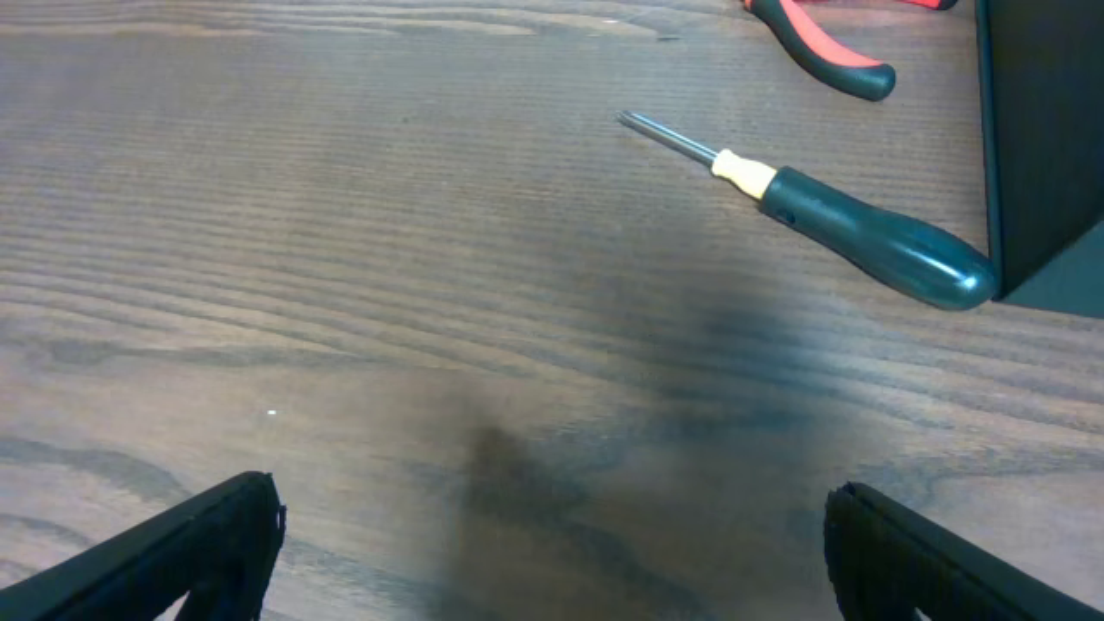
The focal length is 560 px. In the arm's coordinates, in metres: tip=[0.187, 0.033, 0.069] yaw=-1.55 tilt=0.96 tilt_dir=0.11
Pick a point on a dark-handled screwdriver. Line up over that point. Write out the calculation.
Dark-handled screwdriver: at (899, 249)
Spot straight below the gripper: (588, 556)
Gap right in the picture ≈ 0.104 m
Gap up in the picture ≈ 0.089 m
Picture right, in the arm's axes = (cos(yaw), sin(yaw)) = (cos(-1.55), sin(-1.55)) = (0.021, -1.000)
Picture up, in the arm's axes = (-sin(yaw), cos(yaw)) = (1.000, 0.021)
Move = gap right * picture right + gap up * picture up = 0.104 * (0.021, -1.000) + 0.089 * (1.000, 0.021) = (0.091, -0.102) m
New position = tip + move = (0.187, 0.033) + (0.091, -0.102) = (0.278, -0.069) m
Distance to move = sqrt(0.091^2 + (-0.102)^2) = 0.137 m
Already lined up (within 0.02 m)? 0.137 >= 0.02, so no
